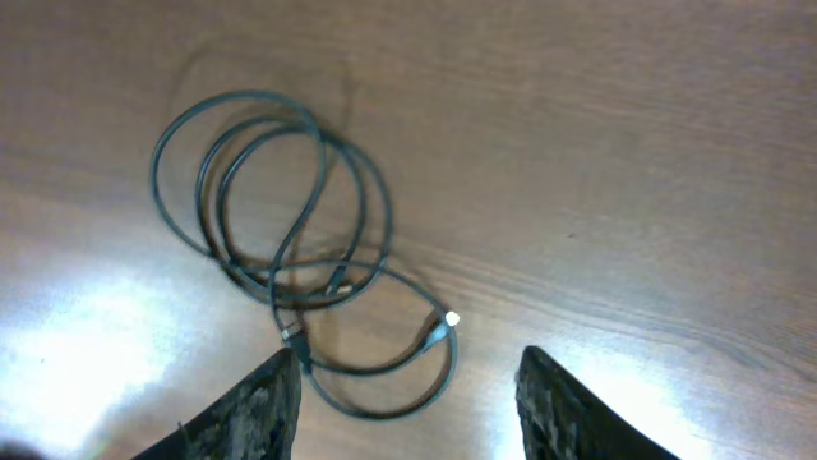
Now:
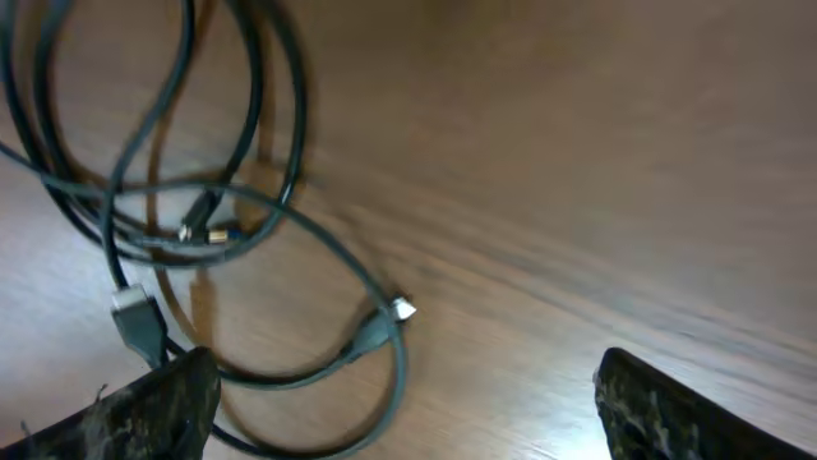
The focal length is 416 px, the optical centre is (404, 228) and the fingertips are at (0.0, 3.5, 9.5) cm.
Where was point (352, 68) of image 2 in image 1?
[416, 193]
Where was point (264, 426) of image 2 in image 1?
[368, 400]
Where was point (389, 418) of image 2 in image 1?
[447, 383]
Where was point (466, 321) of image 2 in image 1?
[486, 321]
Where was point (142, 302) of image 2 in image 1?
[297, 333]
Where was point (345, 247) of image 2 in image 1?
[419, 287]
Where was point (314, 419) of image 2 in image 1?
[401, 391]
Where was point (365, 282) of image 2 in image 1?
[432, 305]
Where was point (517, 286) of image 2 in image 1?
[510, 300]
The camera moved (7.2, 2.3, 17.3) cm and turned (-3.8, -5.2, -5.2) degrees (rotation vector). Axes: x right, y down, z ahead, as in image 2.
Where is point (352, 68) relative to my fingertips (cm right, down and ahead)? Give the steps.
In image 1: (416, 193)
Lens distortion: small
Corrected for the turn = (416, 193) rotated by (3.8, 5.2, 5.2) degrees = (459, 168)
Parallax in x = 459 − 352 = 107 px
Pixels from centre = 459 − 404 = 55 px
Depth = (focal length × move right − pixels from centre × move ahead) ÷ parallax = (416 × 7.2 − 55 × 17.3) ÷ 107 = (2995.2 − 951.5) ÷ 107 = 2043.7 ÷ 107 = 19.1 cm
Right of the camera = (x − centre x) × depth ÷ focal length = (352 − 404) × 19.1 ÷ 416 = -2.4 cm
Down from the camera = (y − centre y) × depth ÷ focal length = (68 − 228) × 19.1 ÷ 416 = -7.3 cm
Offset = (right, down, depth) − fingertips = (-2.4, -7.3, 19.1) − (0.0, 3.5, 9.5) = (-2.4, -10.8, 9.6) cm
Would the fingertips close on that exact spot? no
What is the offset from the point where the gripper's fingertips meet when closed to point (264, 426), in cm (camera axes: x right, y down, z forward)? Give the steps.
In image 1: (368, 400)
Lens distortion: small
Corrected for the turn = (368, 400) rotated by (3.8, 5.2, 5.2) degrees = (392, 366)
Parallax in x = 392 − 264 = 128 px
Pixels from centre = 392 − 404 = -12 px
Depth = (focal length × move right − pixels from centre × move ahead) ÷ parallax = (416 × 7.2 − (-12) × 17.3) ÷ 128 = (2995.2 − (-207.6)) ÷ 128 = 3202.8 ÷ 128 = 25.0 cm
Right of the camera ≈ -8.5 cm
Down from the camera ≈ 12.1 cm
Offset = (right, down, depth) − fingertips = (-8.5, 12.1, 25.0) − (0.0, 3.5, 9.5) = (-8.5, 8.6, 15.5) cm
Would the fingertips close on that exact spot? no
